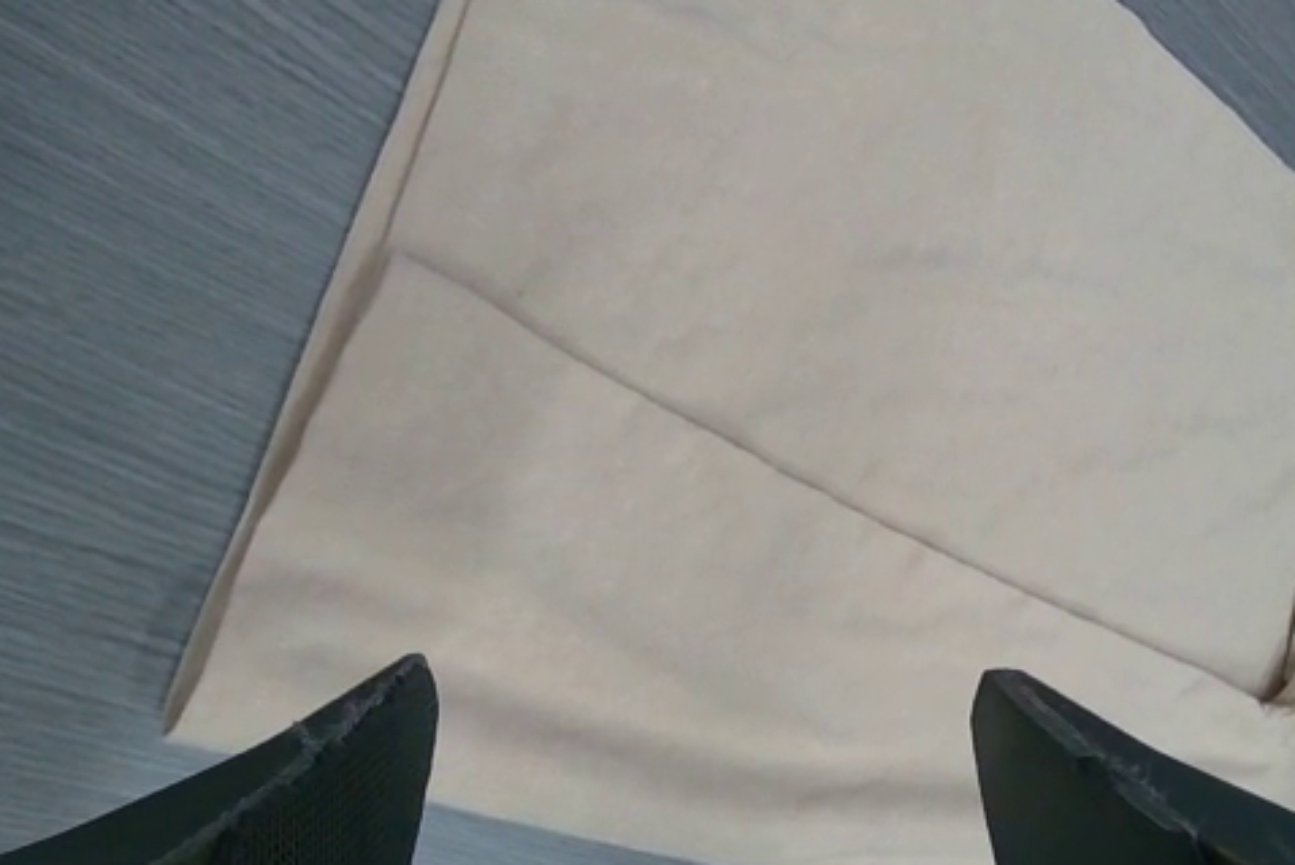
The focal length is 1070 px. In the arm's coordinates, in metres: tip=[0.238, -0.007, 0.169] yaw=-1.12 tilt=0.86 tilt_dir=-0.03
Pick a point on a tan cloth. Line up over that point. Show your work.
Tan cloth: at (846, 340)
Where the gripper would land: (440, 538)
Gap right in the picture ≈ 0.128 m
Gap up in the picture ≈ 0.056 m
Picture right, in the arm's axes = (cos(yaw), sin(yaw)) = (cos(-1.12), sin(-1.12)) = (0.436, -0.900)
Picture up, in the arm's axes = (-sin(yaw), cos(yaw)) = (0.900, 0.436)
Move = gap right × picture right + gap up × picture up = 0.128 × (0.436, -0.900) + 0.056 × (0.900, 0.436) = (0.106, -0.091) m
Goal = tip + move = (0.238, -0.007) + (0.106, -0.091) = (0.344, -0.098) m
Distance to move = √(0.106² + (-0.091)²) = 0.140 m
Lined up before moving (within 0.02 m)? 0.140 ≥ 0.02, so no
